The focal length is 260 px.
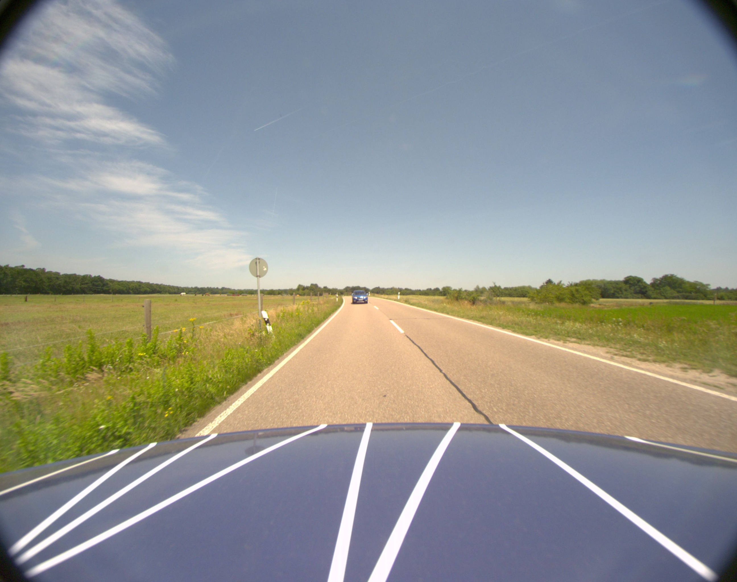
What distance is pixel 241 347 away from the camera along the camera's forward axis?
6.93m

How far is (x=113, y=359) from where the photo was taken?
4.59 meters

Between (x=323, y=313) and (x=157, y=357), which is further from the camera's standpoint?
(x=323, y=313)

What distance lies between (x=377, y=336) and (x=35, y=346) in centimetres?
1133

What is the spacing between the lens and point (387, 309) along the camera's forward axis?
845 inches

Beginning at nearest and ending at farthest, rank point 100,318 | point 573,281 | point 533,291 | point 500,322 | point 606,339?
1. point 606,339
2. point 500,322
3. point 100,318
4. point 533,291
5. point 573,281

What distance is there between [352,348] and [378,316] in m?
8.44

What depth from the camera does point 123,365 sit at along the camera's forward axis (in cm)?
467

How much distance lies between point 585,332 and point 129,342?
15.0 metres

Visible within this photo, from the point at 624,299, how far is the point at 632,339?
238 feet

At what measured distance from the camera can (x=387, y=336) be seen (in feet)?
30.3

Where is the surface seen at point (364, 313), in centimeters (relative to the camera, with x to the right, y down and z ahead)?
(-42, 140, 1825)

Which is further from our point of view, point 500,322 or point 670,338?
point 500,322

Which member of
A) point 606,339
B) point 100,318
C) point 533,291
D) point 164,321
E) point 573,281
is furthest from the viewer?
point 573,281

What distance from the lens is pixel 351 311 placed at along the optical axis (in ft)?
69.7

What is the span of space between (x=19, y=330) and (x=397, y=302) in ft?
87.4

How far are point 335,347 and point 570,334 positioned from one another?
7.10 m

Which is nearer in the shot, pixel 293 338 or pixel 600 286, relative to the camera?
pixel 293 338

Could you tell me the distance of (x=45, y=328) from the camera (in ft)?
41.4

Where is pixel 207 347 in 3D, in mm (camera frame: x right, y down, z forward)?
(-4689, 1559, 7490)

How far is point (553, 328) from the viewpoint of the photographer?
357 inches

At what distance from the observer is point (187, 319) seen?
15962 mm

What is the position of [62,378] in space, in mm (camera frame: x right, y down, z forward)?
(-4745, 1307, 3994)
